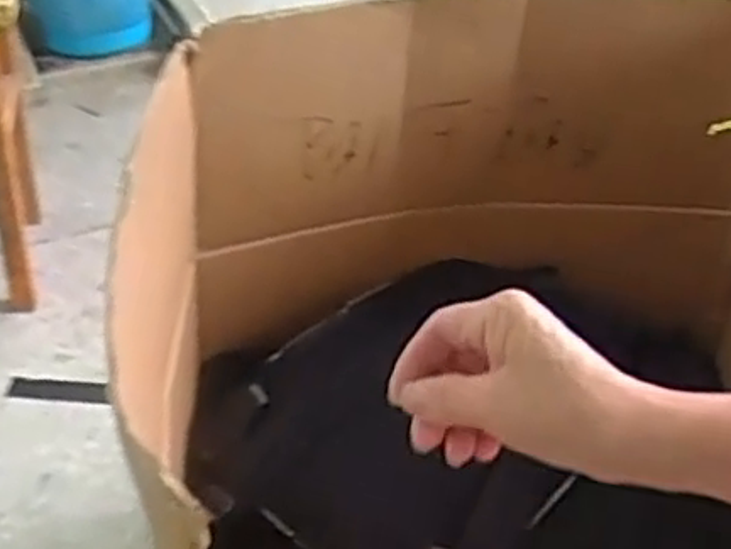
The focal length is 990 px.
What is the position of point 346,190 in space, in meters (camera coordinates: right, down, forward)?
(-0.019, -0.085, 0.998)

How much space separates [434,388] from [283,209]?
0.54 meters

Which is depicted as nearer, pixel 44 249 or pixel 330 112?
pixel 330 112

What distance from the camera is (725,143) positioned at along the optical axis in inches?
39.78

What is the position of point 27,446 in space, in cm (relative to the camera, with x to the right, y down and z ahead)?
(-42.1, 21.3, 126.2)

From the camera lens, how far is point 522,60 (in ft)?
3.11

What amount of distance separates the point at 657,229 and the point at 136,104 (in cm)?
112.3

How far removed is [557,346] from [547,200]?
2.180 feet

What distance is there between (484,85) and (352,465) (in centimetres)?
38.1

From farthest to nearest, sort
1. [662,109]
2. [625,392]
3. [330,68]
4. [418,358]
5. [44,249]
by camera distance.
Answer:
1. [44,249]
2. [662,109]
3. [330,68]
4. [418,358]
5. [625,392]

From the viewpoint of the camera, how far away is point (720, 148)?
1.02m

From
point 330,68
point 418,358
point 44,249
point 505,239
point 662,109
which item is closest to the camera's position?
point 418,358

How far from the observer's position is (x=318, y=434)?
92.0 cm

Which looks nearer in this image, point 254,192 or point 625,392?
point 625,392

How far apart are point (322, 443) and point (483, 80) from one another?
376 millimetres

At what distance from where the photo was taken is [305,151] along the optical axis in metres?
0.94

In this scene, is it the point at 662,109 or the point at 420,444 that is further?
the point at 662,109

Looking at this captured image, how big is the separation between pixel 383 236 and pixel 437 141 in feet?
0.43

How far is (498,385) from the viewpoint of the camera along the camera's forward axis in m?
0.42

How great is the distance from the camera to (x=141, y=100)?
6.145ft

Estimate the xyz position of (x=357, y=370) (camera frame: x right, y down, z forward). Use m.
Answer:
(-0.007, 0.091, 0.968)

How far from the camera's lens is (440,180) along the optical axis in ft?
3.37

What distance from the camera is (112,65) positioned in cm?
191.8
